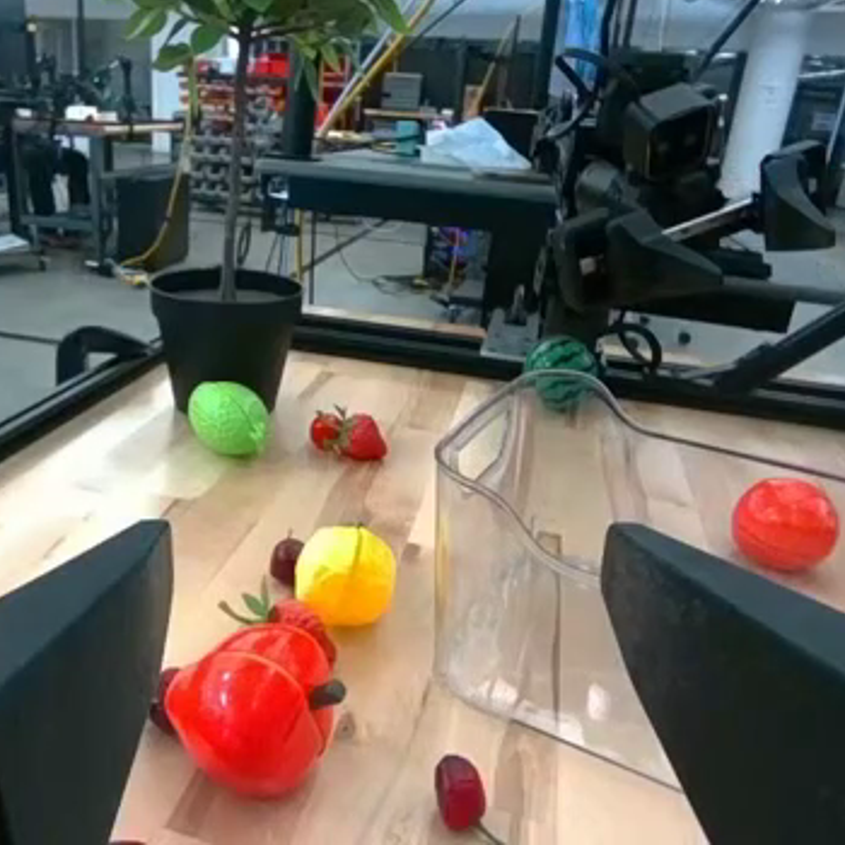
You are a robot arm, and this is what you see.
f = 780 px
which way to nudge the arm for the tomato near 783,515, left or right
right
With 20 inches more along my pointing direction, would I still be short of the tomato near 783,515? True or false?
false
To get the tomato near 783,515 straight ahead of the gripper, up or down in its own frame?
down
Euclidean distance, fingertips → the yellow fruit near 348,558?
27 centimeters
